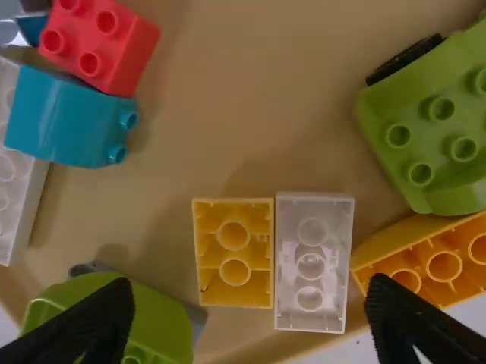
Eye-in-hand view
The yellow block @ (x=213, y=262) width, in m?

0.032

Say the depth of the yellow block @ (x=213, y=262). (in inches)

5.0

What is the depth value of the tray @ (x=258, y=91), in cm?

12.9

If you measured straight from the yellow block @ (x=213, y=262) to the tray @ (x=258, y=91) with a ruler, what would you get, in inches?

3.0

